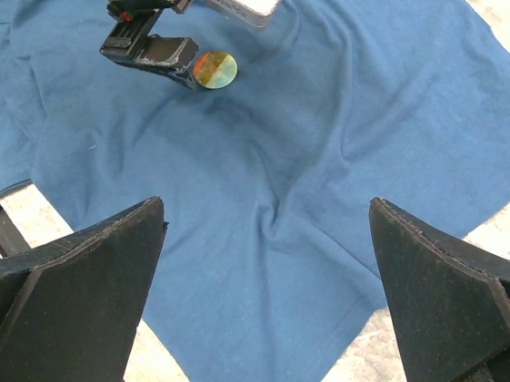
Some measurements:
Should the TCP slide left or right to align with the small pale disc? left
I want to know the distance between the gripper fingertips and the garment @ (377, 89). Measure in centimetres. Leave out the unit. 25.4
Along the approach axis only, how far from the fingertips to the small pale disc, in centimetres? Leave out the unit. 21.8
